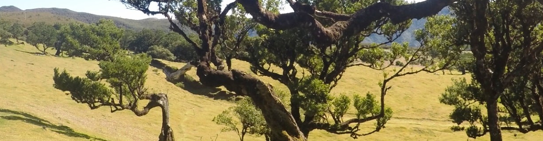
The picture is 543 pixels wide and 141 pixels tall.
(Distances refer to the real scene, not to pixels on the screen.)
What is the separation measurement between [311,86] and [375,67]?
6.74 meters

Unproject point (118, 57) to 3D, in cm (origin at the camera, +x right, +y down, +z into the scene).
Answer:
(-980, -82, 3262)

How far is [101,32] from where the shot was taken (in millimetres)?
58964

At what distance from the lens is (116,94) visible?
116 ft

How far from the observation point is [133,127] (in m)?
42.9

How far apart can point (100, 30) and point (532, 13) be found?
167 ft

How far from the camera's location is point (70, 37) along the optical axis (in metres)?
76.3

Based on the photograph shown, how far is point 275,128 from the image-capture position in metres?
15.9

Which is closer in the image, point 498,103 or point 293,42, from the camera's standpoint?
point 293,42

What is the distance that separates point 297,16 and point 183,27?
18.3 m

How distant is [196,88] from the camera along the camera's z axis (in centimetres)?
6863

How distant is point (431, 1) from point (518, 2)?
5.86 meters

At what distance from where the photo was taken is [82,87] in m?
34.2

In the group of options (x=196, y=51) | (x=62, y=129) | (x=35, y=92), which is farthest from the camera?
(x=35, y=92)

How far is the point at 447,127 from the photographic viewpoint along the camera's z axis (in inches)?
2237

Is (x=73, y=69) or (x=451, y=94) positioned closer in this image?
(x=451, y=94)

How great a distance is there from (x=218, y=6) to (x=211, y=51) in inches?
319

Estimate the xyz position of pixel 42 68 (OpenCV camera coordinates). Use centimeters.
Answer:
(-3049, -35, 6846)

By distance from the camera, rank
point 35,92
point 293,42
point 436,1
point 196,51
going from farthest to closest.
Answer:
point 35,92, point 293,42, point 196,51, point 436,1

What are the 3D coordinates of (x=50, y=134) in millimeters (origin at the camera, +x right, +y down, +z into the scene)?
(-12245, 3552, 28629)

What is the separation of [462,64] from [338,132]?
24.4 ft

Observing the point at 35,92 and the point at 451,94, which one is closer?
the point at 451,94

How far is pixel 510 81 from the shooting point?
58.5 feet
